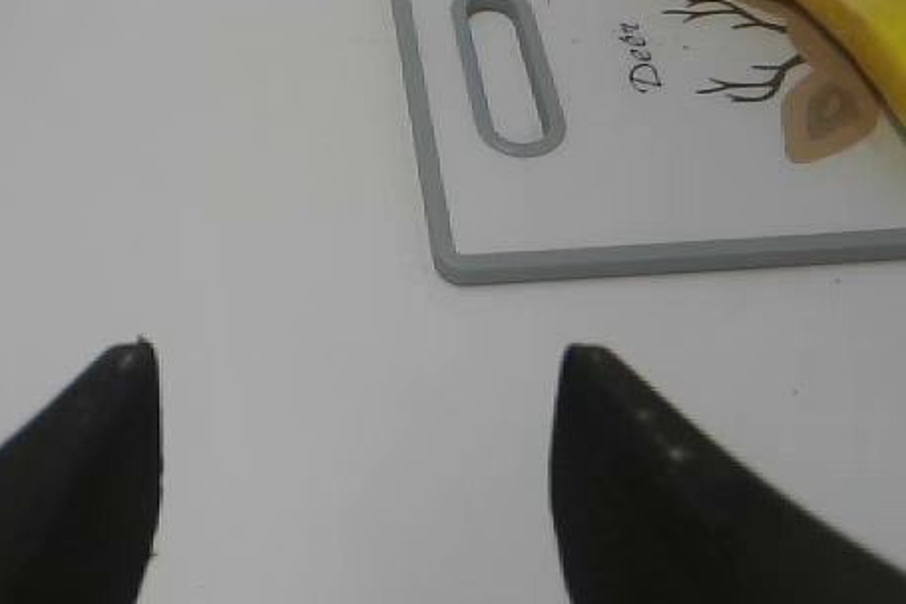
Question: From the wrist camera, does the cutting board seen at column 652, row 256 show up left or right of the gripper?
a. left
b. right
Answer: b

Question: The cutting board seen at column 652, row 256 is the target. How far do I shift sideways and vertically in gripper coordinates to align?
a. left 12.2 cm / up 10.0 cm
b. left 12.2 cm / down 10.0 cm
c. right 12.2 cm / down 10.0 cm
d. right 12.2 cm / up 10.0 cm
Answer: c

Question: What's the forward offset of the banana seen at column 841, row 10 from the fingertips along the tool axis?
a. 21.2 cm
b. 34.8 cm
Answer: b

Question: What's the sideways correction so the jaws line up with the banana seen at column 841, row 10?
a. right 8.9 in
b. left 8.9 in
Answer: a

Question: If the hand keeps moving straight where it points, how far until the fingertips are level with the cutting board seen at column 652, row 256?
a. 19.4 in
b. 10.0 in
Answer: b

